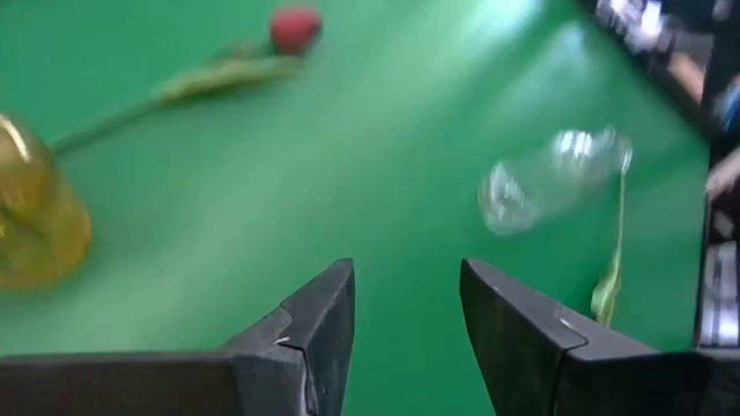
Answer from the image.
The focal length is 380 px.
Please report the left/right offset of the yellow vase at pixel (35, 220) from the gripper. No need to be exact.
7 in to the left
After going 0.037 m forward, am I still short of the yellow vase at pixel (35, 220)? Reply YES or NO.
YES
